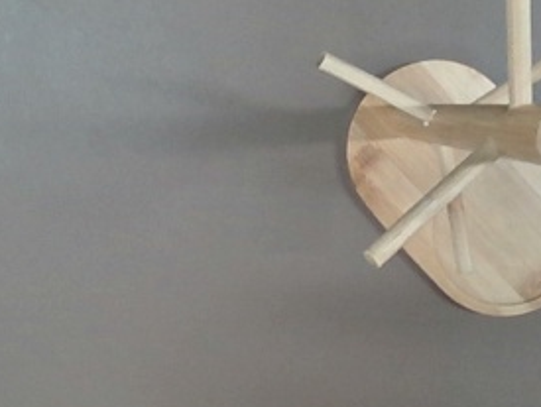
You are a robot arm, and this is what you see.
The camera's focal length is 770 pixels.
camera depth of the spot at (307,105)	57.5 centimetres
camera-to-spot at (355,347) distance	59.9 centimetres
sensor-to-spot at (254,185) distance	58.0 centimetres
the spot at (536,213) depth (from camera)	58.2 centimetres
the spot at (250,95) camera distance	57.2 centimetres
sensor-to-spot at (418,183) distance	57.4 centimetres
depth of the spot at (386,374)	60.3 centimetres
